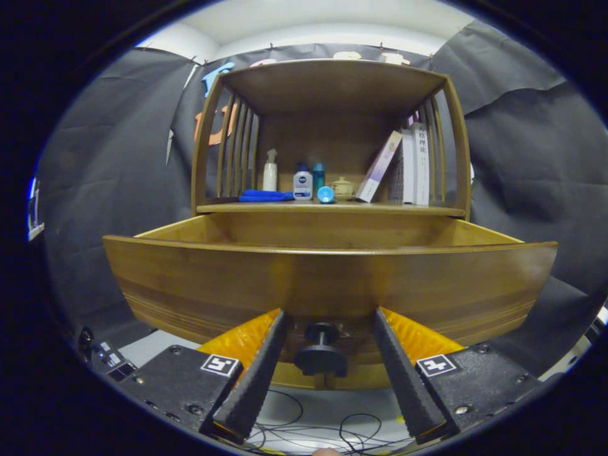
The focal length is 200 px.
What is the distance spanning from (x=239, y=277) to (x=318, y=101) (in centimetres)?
64.1

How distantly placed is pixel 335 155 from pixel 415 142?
0.282 metres

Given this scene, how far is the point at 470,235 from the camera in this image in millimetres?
254

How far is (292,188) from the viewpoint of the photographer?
700mm

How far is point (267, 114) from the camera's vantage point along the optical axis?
641mm

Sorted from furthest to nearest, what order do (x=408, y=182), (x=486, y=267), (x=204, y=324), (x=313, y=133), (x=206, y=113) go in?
(x=313, y=133) > (x=408, y=182) > (x=206, y=113) > (x=204, y=324) > (x=486, y=267)

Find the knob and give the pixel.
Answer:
(320, 354)

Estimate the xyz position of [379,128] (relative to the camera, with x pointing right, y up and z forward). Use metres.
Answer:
(0.254, 0.412, 0.612)

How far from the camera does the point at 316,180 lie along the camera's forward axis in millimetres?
656

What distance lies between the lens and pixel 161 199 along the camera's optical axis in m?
0.959

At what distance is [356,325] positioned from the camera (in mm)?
146

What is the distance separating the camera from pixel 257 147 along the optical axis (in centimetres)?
67.7

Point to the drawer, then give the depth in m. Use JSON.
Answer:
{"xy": [328, 278], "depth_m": 0.138}

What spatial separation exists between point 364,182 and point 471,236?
1.183ft

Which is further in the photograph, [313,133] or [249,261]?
[313,133]

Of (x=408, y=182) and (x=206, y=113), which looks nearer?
(x=206, y=113)

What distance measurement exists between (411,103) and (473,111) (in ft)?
1.857

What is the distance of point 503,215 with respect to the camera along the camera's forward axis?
0.627 metres

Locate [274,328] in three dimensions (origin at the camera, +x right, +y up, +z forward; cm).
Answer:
(-2.2, -7.4, 11.7)
